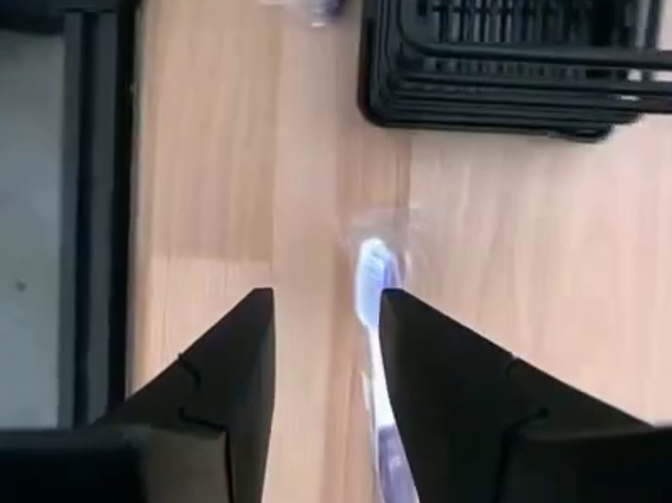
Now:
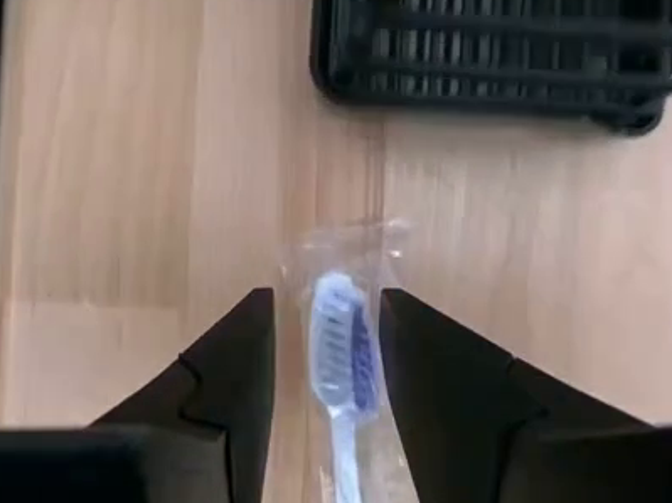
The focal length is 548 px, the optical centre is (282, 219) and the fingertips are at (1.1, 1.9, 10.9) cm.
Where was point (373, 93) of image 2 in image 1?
[401, 117]
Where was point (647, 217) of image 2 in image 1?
[604, 206]
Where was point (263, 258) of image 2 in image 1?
[324, 228]
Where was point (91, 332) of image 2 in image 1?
[208, 278]
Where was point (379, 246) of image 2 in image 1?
[406, 222]
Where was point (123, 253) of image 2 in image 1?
[228, 223]
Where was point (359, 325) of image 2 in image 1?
[389, 276]
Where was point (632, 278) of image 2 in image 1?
[592, 253]
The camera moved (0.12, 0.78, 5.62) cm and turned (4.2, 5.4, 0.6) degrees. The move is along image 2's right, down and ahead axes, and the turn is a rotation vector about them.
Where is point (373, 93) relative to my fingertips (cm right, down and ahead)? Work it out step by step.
Same point in image 1: (401, 117)
Lens distortion: small
Corrected for the turn = (401, 117) rotated by (-4.2, -5.4, -0.6) degrees = (346, 158)
Disparity in y = 158 - 93 = 65 px
Pixels from centre = 158 - 219 = -61 px
Depth = (focal length * move down - pixels from centre * move ahead) / disparity = (548 * 0.78 - (-61) * 5.62) / 65 = (427.44 - (-342.82)) / 65 = 770.26 / 65 = 11.9 cm
Right of the camera = (x - centre x) * depth / focal length = (373 - 282) * 11.9 / 548 = 2.0 cm
Down from the camera = (y - centre y) * depth / focal length = (93 - 219) * 11.9 / 548 = -2.7 cm
Offset = (right, down, depth) - fingertips = (2.0, -2.7, 11.9) - (1.1, 1.9, 10.9) = (0.9, -4.6, 1.0) cm
Between the fingers? no
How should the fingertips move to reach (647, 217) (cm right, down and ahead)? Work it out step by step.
Same point in image 1: (604, 206)
Lens distortion: small
Corrected for the turn = (604, 206) rotated by (-4.2, -5.4, -0.6) degrees = (538, 243)
Disparity in x = 538 - 647 = -109 px
Pixels from centre = 538 - 282 = 256 px
Depth = (focal length * move right - pixels from centre * move ahead) / disparity = (548 * 0.12 - 256 * 5.62) / (-109) = (65.76 - 1438.72) / (-109) = -1372.96 / (-109) = 12.6 cm
Right of the camera = (x - centre x) * depth / focal length = (647 - 282) * 12.6 / 548 = 8.4 cm
Down from the camera = (y - centre y) * depth / focal length = (217 - 219) * 12.6 / 548 = 0.0 cm
Offset = (right, down, depth) - fingertips = (8.4, 0.0, 12.6) - (1.1, 1.9, 10.9) = (7.3, -1.9, 1.7) cm
Between the fingers? no
